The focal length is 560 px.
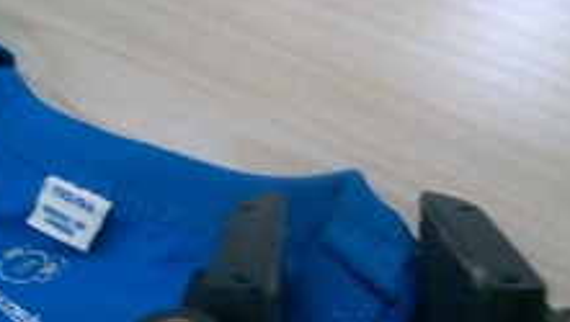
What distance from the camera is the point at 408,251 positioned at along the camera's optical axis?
0.307 ft

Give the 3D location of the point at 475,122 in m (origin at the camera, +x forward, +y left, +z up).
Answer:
(0.146, -0.050, 0.010)

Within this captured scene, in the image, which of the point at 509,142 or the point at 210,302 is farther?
the point at 509,142

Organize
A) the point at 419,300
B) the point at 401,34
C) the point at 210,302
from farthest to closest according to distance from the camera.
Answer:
1. the point at 401,34
2. the point at 419,300
3. the point at 210,302

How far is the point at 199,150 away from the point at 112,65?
0.04 metres

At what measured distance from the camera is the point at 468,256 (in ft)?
0.25

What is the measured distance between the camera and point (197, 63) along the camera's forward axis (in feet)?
0.54

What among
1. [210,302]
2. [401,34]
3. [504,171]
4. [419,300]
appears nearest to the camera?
[210,302]

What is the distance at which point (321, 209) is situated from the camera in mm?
100

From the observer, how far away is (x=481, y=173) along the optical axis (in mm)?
136

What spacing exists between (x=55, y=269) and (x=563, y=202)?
0.368ft

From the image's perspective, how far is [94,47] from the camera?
16.9 centimetres

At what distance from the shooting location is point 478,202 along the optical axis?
0.13 metres

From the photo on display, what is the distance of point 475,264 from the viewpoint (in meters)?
0.07

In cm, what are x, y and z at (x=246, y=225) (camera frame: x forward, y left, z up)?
(8.6, 0.6, -1.0)

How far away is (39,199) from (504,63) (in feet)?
0.41

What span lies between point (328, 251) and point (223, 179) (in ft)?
0.09

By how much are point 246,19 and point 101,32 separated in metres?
0.04

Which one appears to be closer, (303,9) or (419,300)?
(419,300)

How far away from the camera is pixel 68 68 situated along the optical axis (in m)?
0.16

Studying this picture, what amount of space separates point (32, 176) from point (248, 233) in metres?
0.06

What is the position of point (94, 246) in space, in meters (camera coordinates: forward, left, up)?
(0.107, 0.036, -0.016)

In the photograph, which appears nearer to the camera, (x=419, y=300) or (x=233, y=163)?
(x=419, y=300)
